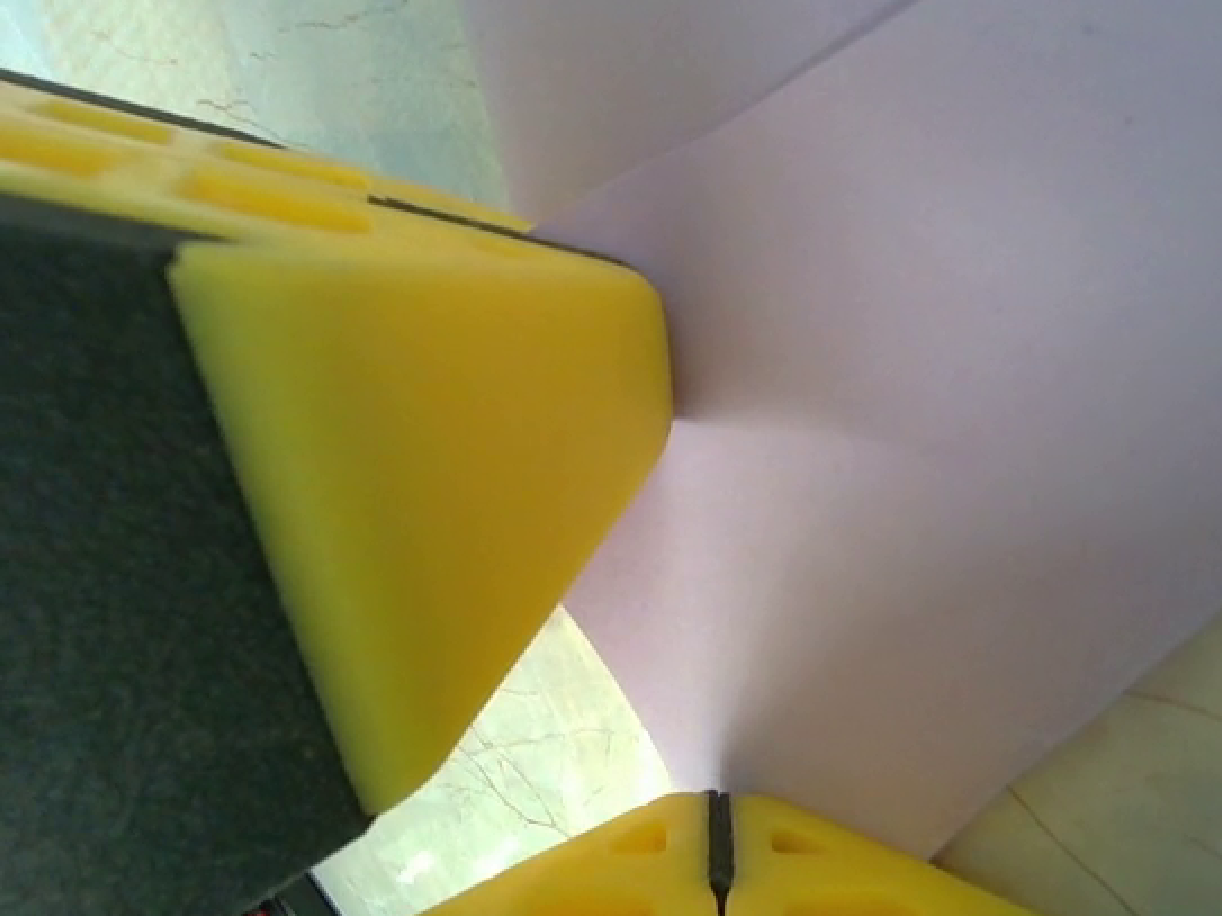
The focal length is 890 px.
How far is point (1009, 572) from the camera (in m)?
0.062
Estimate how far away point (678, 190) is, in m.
0.073
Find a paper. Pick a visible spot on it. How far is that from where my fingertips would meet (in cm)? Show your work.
Where the fingertips would meet: pixel (723, 845), depth ~ 9.3 cm
Paper: pixel (1052, 293), depth ~ 5.3 cm
Forward = object depth - fingertip depth = 5.3 - 9.3 = -4.0 cm
Right of the fingertips ~ 1.9 cm
Down from the fingertips ~ -4.8 cm
Distance = sqrt(forward**2 + right**2 + down**2) = sqrt((-4.0)**2 + 1.9**2 + (-4.8)**2) = 6.5 cm
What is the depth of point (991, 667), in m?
0.066
